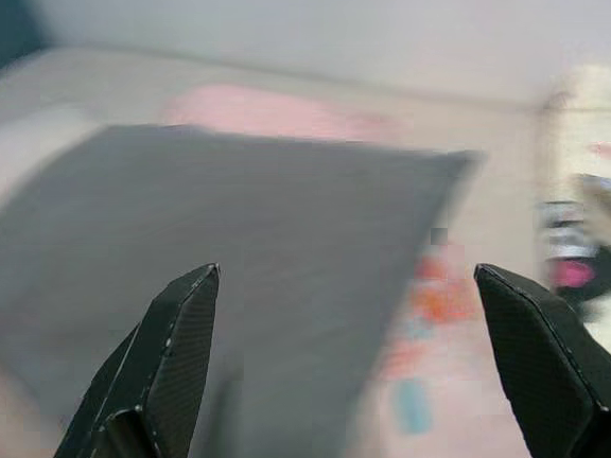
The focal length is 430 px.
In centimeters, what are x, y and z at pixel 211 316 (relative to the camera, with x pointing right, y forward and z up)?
(-2.3, 10.6, -2.1)

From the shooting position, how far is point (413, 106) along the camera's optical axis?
81.9 cm

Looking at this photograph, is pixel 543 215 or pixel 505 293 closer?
pixel 505 293

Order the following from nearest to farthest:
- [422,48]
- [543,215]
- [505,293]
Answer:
[505,293] < [543,215] < [422,48]

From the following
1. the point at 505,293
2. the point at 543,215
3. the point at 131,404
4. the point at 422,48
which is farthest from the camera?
the point at 422,48

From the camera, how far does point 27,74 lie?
986 millimetres

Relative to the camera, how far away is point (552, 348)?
7.8 cm

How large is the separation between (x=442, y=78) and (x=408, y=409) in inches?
28.61

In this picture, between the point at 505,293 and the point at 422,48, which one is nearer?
the point at 505,293

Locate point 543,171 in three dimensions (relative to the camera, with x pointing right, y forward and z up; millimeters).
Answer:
(365, 652, 89)

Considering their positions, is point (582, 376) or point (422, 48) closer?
point (582, 376)

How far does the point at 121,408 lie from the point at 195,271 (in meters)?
0.046

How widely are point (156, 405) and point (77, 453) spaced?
13mm

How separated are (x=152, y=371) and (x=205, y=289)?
3.1cm

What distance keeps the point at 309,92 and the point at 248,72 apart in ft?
0.549

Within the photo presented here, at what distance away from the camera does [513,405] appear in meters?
0.090

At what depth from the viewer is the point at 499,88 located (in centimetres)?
82.9

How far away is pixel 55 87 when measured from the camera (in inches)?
36.34

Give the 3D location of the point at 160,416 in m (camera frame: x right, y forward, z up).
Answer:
(-0.025, 0.074, -0.032)

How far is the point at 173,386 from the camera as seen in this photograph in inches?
3.12

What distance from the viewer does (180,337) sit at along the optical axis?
0.274ft

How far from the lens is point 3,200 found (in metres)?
0.401

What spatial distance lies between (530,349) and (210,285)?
73 millimetres
